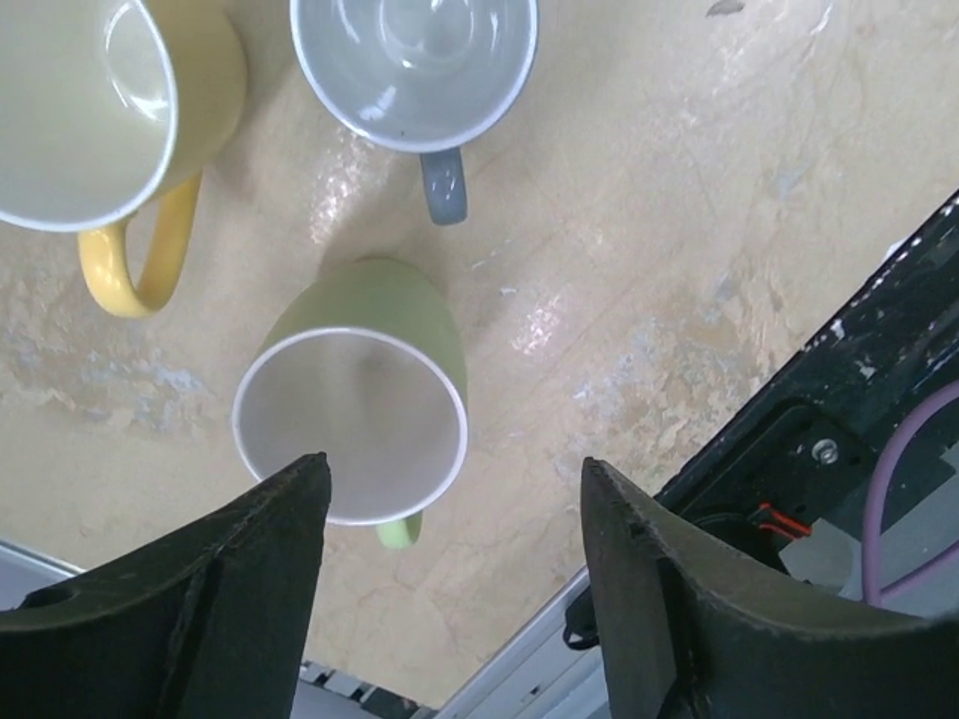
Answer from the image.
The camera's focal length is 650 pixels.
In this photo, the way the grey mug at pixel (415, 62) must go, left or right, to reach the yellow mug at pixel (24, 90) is left.
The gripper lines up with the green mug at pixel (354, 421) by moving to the left.
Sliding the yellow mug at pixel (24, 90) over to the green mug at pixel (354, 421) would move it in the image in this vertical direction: down.
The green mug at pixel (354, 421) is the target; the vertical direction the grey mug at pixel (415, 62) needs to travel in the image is down.
